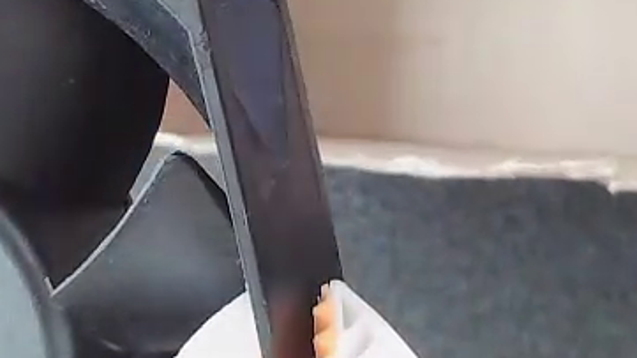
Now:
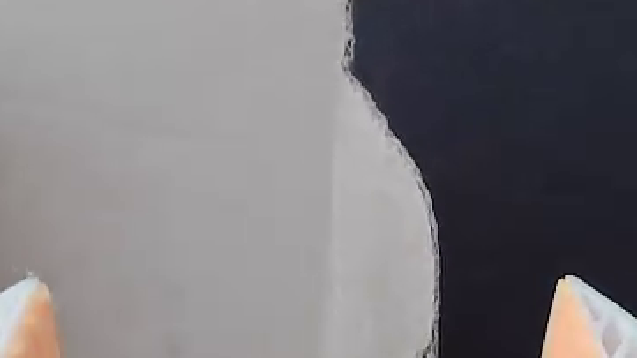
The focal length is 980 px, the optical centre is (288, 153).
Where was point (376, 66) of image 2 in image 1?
out of view
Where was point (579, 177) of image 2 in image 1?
out of view
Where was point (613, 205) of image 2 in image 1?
out of view
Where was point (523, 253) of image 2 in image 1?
out of view
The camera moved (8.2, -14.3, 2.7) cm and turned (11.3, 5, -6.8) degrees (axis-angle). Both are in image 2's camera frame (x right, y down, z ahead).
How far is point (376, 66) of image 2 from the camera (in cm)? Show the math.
Same point in image 1: out of view, so can't triangulate
Depth by eye ≈ 31.9 cm
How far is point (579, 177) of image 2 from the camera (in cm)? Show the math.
Same point in image 1: out of view, so can't triangulate
Depth by eye ≈ 28.7 cm
